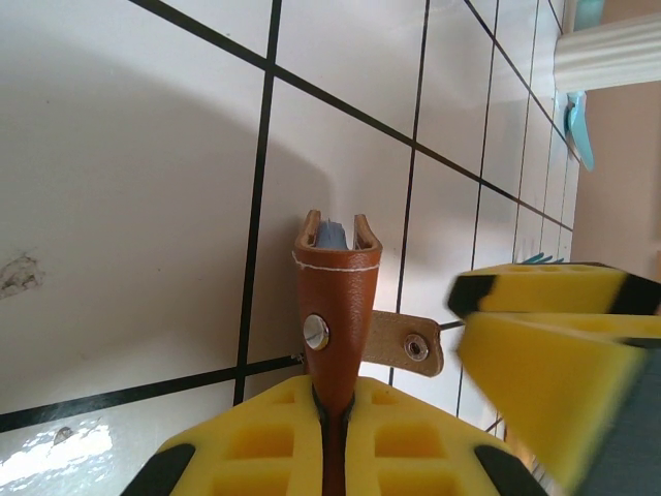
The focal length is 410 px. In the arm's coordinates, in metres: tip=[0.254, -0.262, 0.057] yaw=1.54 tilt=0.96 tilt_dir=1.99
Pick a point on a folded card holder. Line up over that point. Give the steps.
Folded card holder: at (336, 300)
Spot straight below the gripper: (207, 353)
Offset right in the image: about -0.010 m, after correcting for the viewing angle (in raw pixels, the point is right of the landing spot)
Offset up in the image: about 0.026 m
Image right, in the arm's axes = (cos(yaw), sin(yaw)) = (cos(1.54), sin(1.54)) = (0.031, 1.000)
Image up, in the arm's axes = (-sin(yaw), cos(yaw)) = (-1.000, 0.031)
Move = offset right * image right + offset up * image up = -0.010 * (0.031, 1.000) + 0.026 * (-1.000, 0.031) = (-0.026, -0.009) m
Target = tip + move = (0.254, -0.262) + (-0.026, -0.009) = (0.228, -0.271) m
Distance to move = sqrt((-0.026)^2 + (-0.009)^2) = 0.028 m
Lined up already (within 0.02 m)? 0.028 >= 0.02, so no
